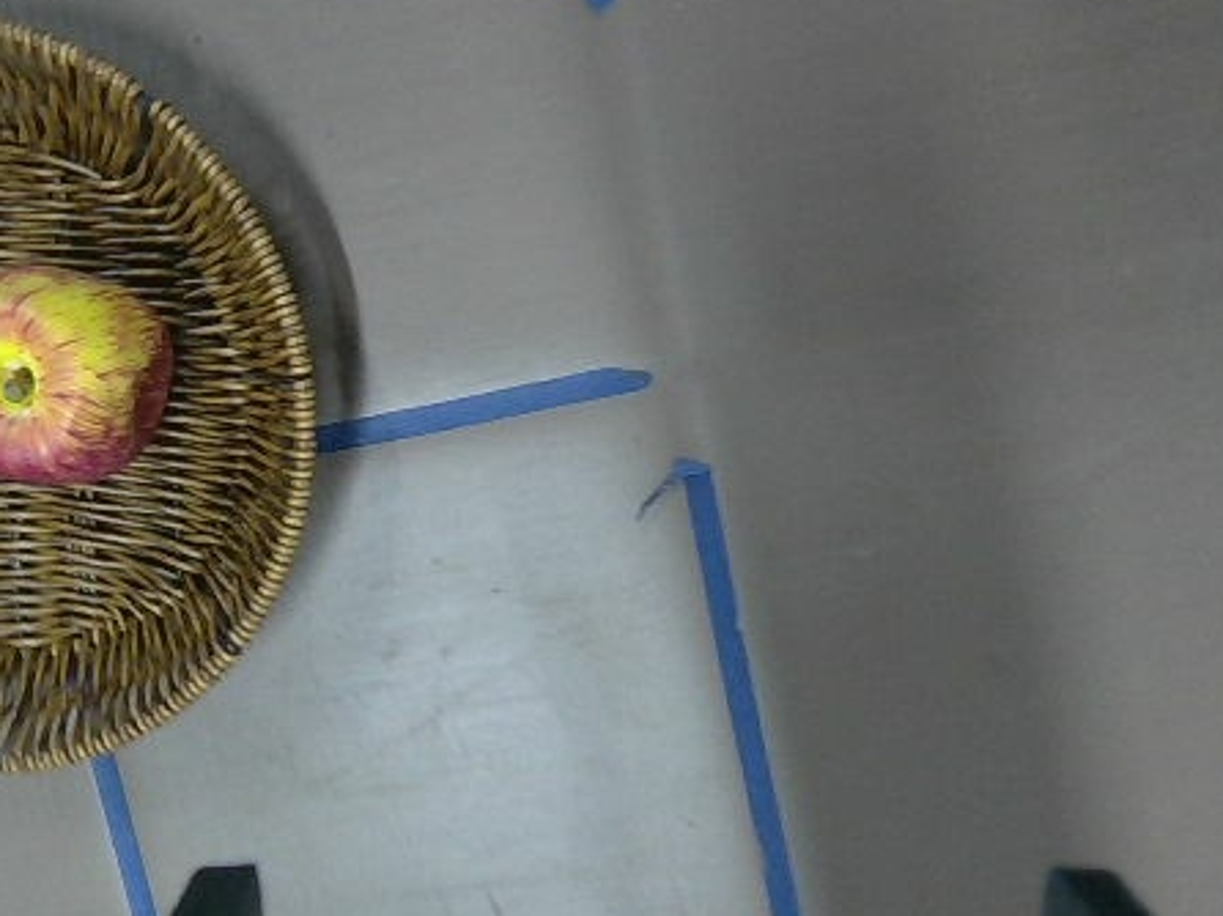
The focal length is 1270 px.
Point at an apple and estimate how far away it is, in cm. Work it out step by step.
Position in the image: (47, 377)
Edges: (21, 480), (73, 272)
Size in pixels = sqrt((73 - 21)^2 + (480 - 272)^2) = 214 px
Physical size ≈ 6.7 cm
Depth = focal length * physical size / size in pixels = 1270 * 6.7 / 214 = 39.8 cm
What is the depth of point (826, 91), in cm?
41.2
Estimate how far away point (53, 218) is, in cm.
44.1
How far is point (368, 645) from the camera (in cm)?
45.8
